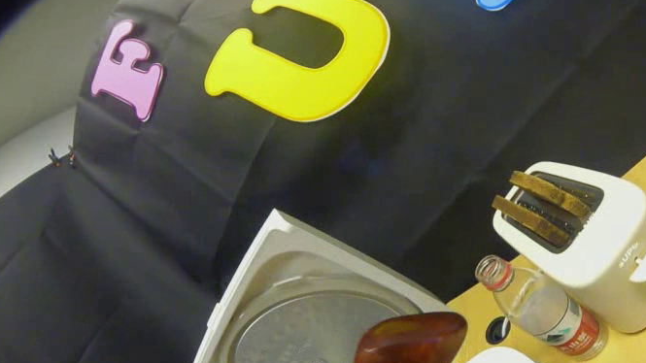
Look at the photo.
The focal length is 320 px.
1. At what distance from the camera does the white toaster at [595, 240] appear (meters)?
0.184 m or so.
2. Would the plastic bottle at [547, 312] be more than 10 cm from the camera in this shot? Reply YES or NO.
YES.
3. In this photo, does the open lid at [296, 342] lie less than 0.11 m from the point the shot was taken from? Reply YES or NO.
NO.
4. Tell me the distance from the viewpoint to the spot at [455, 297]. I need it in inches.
It's roughly 22.6 in from the lens.
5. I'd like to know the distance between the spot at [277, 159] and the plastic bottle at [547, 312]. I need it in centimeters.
About 51.3 cm, straight-line.
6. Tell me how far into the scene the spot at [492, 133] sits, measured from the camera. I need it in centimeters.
Around 44.4 cm.
